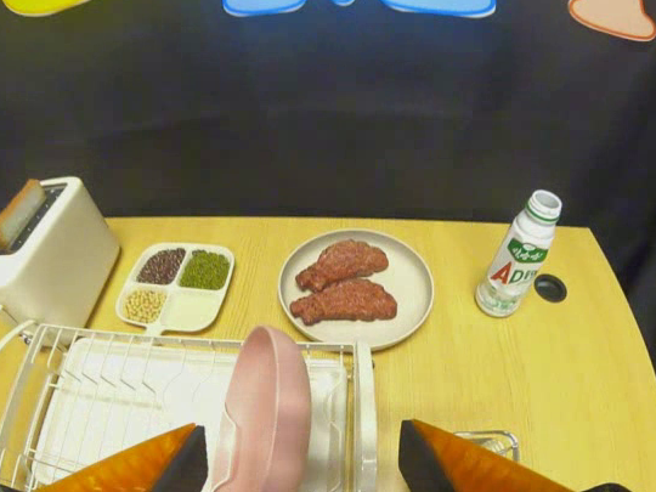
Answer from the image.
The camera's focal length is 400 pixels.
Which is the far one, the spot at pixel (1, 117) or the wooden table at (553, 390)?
The spot at pixel (1, 117)
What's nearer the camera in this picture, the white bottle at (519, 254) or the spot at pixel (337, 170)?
The white bottle at (519, 254)
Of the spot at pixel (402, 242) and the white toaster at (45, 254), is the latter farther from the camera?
No
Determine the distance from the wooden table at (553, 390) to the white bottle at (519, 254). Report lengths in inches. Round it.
8 inches
